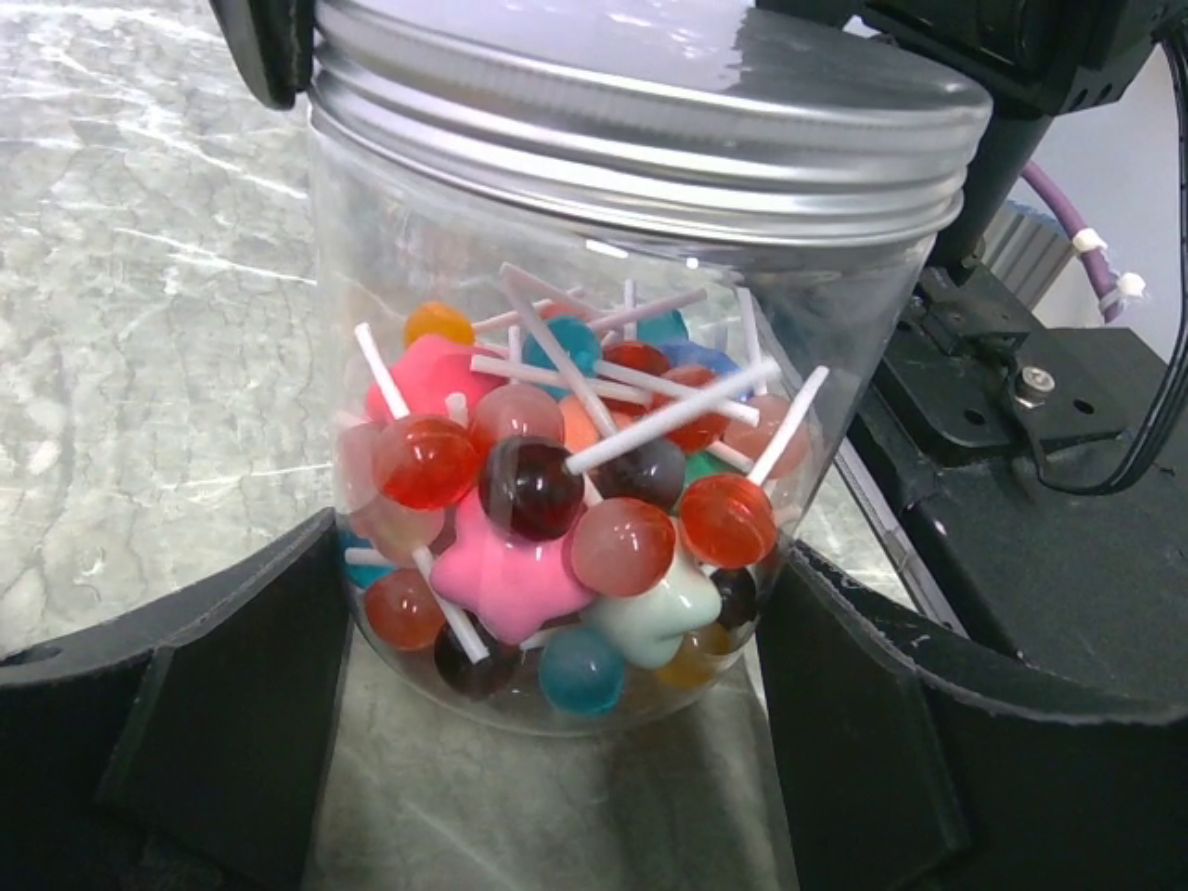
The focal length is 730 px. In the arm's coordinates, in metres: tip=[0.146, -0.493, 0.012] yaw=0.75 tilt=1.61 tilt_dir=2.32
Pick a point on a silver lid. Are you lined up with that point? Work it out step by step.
Silver lid: at (687, 119)
Spot straight below the gripper: (562, 536)
Error right in the picture: about 0.001 m
Error up in the picture: about -0.021 m (as if seen from straight overhead; perspective puts the point's pixel above the landing spot)
Picture right, in the arm's axes = (cos(yaw), sin(yaw)) = (cos(0.75), sin(0.75)) = (0.732, 0.682)
Picture up, in the arm's axes = (-sin(yaw), cos(yaw)) = (-0.682, 0.732)
Move = error right * picture right + error up * picture up = 0.001 * (0.732, 0.682) + (-0.021) * (-0.682, 0.732) = (0.015, -0.015) m
Goal = tip + move = (0.146, -0.493) + (0.015, -0.015) = (0.161, -0.508) m
Distance to move = sqrt(0.015^2 + (-0.015)^2) = 0.021 m
Lined up (within 0.02 m)? 0.021 >= 0.02, so no
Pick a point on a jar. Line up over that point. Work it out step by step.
Jar: at (624, 232)
Spot straight below the gripper: (562, 536)
Error right in the picture: about -0.003 m
Error up in the picture: about -0.024 m (as if seen from straight overhead; perspective puts the point's pixel above the landing spot)
Picture right, in the arm's axes = (cos(yaw), sin(yaw)) = (cos(0.75), sin(0.75)) = (0.732, 0.682)
Picture up, in the arm's axes = (-sin(yaw), cos(yaw)) = (-0.682, 0.732)
Move = error right * picture right + error up * picture up = -0.003 * (0.732, 0.682) + (-0.024) * (-0.682, 0.732) = (0.014, -0.020) m
Goal = tip + move = (0.146, -0.493) + (0.014, -0.020) = (0.160, -0.513) m
Distance to move = sqrt(0.014^2 + (-0.020)^2) = 0.024 m
Lined up before moving (within 0.02 m)? 0.024 >= 0.02, so no
